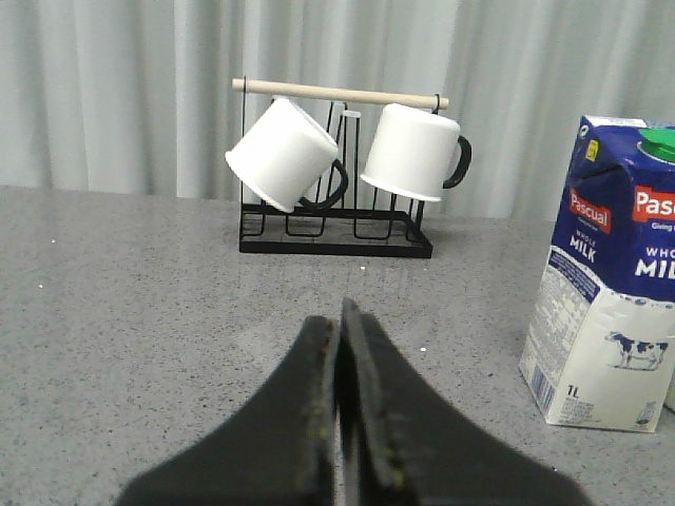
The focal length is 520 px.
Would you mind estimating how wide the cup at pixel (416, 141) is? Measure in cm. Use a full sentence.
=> The cup at pixel (416, 141) is roughly 8.8 centimeters across.
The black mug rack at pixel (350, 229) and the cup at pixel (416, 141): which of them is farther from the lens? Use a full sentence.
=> Between the black mug rack at pixel (350, 229) and the cup at pixel (416, 141), the greater distance from the camera belongs to the black mug rack.
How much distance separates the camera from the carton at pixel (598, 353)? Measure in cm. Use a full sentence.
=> In this image, the depth of the carton at pixel (598, 353) is roughly 33.2 centimeters.
